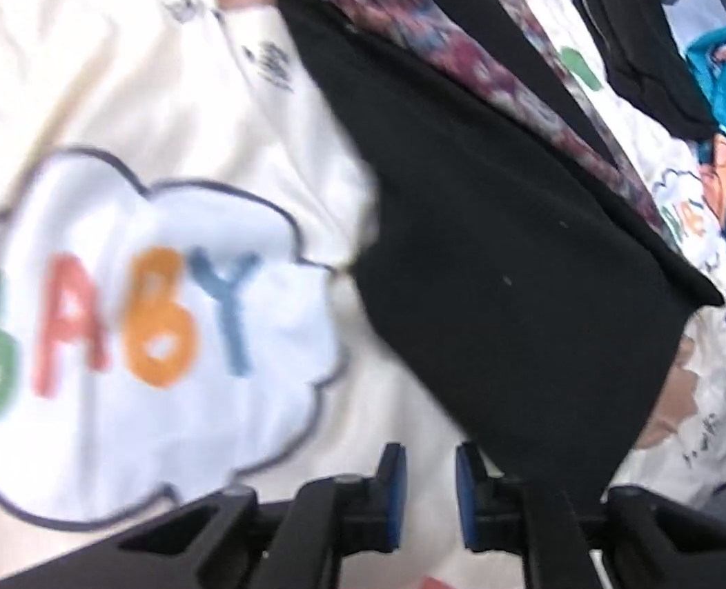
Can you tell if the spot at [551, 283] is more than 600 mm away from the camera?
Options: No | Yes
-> No
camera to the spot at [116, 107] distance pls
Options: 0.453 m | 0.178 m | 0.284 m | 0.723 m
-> 0.178 m
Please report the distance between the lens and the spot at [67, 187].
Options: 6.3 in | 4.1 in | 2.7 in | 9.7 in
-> 6.3 in
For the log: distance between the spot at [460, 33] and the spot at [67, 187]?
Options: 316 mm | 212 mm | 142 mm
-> 212 mm
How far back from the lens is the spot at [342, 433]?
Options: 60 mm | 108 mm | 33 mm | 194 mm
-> 194 mm
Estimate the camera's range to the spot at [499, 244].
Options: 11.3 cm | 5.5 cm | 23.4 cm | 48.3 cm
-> 23.4 cm
